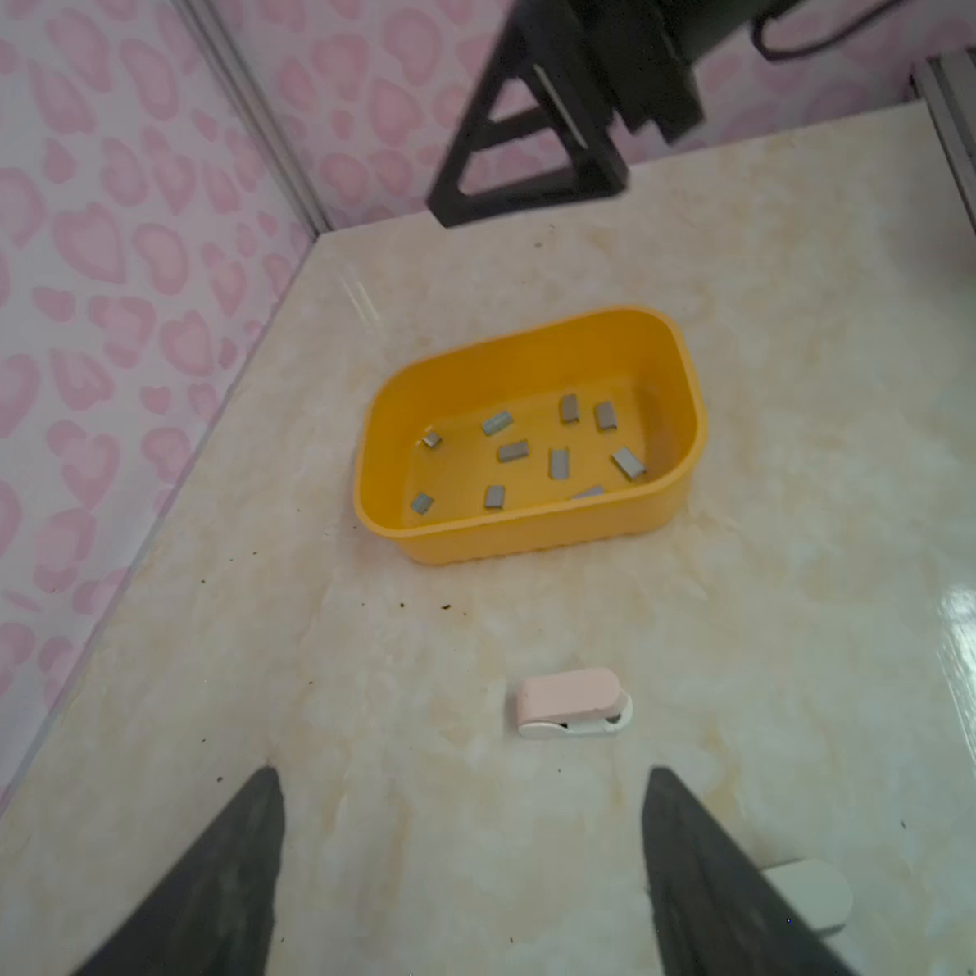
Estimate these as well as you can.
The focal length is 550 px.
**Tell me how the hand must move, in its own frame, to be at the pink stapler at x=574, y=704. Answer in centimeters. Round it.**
7 centimeters right; 16 centimeters down; 17 centimeters forward

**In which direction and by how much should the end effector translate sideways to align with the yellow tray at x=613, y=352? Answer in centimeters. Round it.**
13 centimeters right

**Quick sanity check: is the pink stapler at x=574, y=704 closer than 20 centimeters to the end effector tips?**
no

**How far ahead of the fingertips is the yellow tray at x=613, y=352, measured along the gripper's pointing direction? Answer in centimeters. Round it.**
37 centimeters

